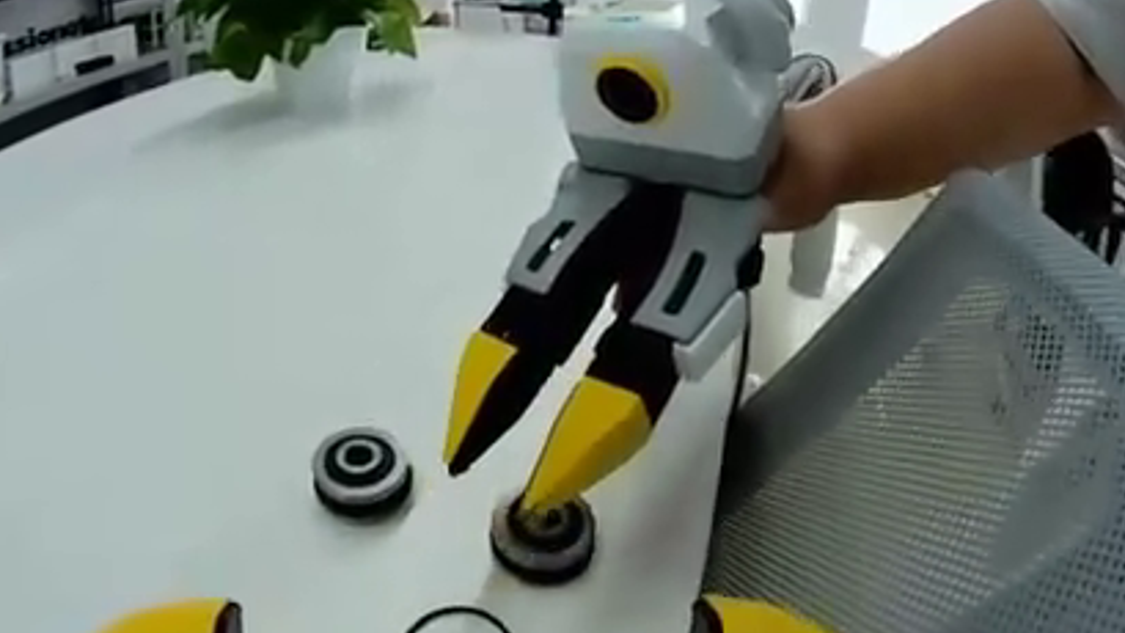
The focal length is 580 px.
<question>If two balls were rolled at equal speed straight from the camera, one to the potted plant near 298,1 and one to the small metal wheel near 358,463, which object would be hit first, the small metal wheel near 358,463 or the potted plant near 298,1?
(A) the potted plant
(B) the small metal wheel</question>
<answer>B</answer>
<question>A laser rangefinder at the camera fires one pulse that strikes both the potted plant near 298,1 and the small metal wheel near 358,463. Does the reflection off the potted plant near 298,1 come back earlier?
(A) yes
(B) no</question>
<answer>B</answer>
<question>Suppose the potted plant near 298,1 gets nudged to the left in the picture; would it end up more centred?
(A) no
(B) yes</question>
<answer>A</answer>
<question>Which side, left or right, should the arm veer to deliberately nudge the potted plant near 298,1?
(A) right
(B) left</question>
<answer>B</answer>
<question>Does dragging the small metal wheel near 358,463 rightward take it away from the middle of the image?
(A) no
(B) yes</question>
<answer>A</answer>
